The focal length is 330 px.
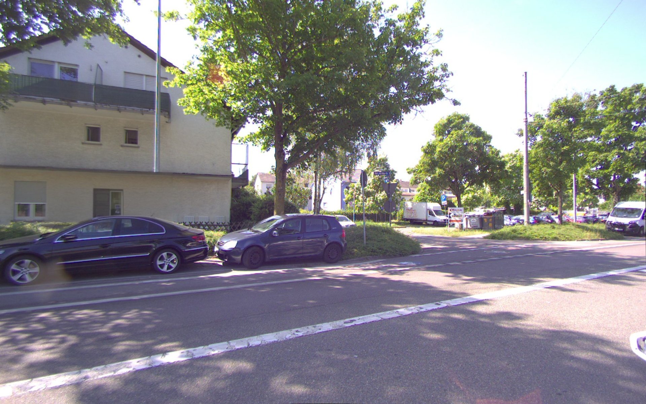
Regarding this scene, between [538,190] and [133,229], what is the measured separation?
36.5 meters

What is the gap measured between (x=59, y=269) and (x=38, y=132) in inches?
465

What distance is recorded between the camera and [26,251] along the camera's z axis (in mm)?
7118

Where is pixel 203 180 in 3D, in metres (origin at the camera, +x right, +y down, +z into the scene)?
(-6.62, -1.22, 17.91)

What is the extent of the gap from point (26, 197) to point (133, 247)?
455 inches

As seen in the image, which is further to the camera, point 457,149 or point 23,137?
point 457,149

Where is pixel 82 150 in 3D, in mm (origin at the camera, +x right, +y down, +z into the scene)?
(-11606, -2449, 15840)

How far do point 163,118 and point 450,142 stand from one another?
1985cm

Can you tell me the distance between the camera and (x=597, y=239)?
57.2 feet

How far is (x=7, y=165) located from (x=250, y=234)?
12.3 m

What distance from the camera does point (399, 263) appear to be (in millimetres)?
9688

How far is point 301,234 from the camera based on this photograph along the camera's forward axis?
32.9 feet

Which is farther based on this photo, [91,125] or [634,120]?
[634,120]

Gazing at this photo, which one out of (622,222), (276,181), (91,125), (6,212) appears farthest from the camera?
(622,222)

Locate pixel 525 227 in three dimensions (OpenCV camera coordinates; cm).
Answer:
(1276, 140, 2110)

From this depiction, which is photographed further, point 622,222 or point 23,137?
point 622,222

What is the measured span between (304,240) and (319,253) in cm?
74

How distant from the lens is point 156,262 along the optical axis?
27.2 ft

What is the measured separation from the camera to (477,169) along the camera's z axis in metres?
30.8

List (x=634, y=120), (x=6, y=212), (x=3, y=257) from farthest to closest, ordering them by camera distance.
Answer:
(x=634, y=120), (x=6, y=212), (x=3, y=257)

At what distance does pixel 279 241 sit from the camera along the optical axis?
9.62 metres

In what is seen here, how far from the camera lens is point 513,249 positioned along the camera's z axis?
1266 cm

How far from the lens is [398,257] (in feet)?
36.9
